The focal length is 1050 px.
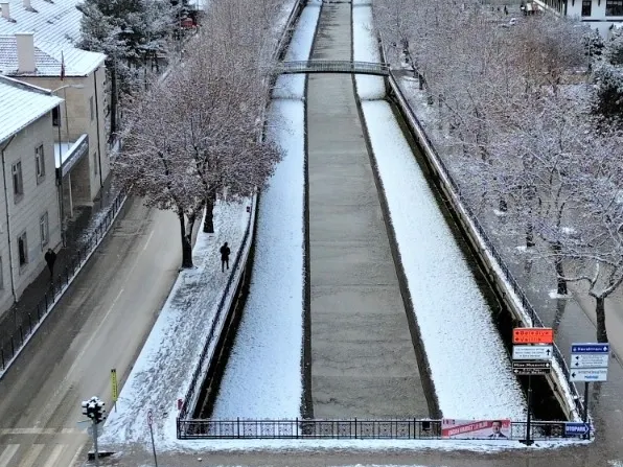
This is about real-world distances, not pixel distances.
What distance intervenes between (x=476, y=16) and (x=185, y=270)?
143ft

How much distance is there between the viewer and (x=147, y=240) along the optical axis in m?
43.4

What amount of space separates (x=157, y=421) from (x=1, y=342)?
767 cm

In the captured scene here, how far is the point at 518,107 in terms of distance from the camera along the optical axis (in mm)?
45771

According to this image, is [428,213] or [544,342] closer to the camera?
[544,342]

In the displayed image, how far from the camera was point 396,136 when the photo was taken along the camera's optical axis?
67.2 m

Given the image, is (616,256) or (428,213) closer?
(616,256)

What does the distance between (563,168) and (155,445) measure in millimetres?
19124

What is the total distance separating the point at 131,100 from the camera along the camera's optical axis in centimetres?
5590

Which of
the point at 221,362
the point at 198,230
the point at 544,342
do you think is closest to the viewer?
the point at 544,342

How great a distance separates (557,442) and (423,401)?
672cm

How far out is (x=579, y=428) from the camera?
26.4m

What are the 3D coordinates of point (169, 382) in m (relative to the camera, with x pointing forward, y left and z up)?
(29.87, 3.99, -4.22)

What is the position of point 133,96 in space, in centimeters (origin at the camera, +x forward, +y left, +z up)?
(5482, 928, 717)

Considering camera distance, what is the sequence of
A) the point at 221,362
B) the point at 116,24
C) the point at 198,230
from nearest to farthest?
the point at 221,362
the point at 198,230
the point at 116,24

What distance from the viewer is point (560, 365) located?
30.2 m

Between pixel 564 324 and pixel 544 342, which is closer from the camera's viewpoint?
pixel 544 342

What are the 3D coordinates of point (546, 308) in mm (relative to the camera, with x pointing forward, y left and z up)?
(36540, -8260, -2639)

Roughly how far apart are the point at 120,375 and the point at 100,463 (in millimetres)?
5073

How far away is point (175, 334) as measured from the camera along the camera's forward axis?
110 ft

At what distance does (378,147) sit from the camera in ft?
209

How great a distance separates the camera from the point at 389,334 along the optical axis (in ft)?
122

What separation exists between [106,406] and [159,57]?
4564 cm
